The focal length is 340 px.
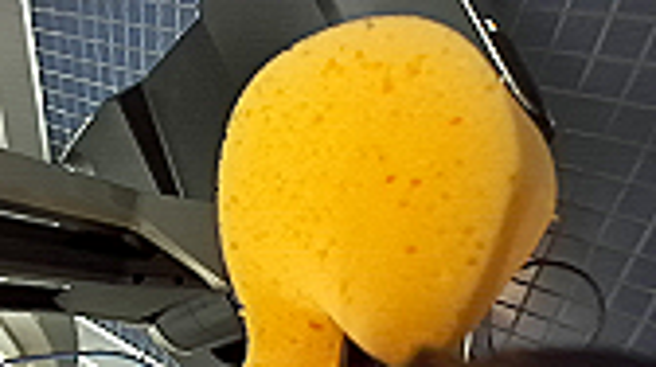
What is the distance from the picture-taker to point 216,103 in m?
0.444

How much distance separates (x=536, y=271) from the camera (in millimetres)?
555

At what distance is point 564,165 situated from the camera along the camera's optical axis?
0.512m

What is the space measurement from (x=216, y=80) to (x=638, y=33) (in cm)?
54.8

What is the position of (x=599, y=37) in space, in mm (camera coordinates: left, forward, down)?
(-376, 452, -200)

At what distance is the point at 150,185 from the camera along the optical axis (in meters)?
0.474

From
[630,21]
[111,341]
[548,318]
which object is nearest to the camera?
[630,21]

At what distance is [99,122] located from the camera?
504 millimetres

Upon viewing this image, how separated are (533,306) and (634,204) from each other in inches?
8.51

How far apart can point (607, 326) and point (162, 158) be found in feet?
2.484

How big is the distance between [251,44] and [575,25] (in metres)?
0.436

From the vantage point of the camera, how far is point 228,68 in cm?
38.0

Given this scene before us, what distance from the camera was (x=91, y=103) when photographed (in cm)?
90.4

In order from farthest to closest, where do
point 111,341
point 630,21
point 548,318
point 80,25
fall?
point 111,341 → point 80,25 → point 548,318 → point 630,21

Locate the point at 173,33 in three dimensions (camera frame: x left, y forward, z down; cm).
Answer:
(31.2, 73.1, -33.0)

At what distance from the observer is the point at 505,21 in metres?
0.491

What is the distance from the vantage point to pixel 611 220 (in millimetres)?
512

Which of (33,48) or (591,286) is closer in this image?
(591,286)

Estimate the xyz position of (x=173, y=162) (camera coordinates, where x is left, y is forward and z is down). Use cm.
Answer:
(21.1, 49.7, -3.6)

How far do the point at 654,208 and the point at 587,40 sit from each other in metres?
0.260

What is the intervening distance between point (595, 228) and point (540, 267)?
9.8cm

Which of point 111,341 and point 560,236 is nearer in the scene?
point 560,236
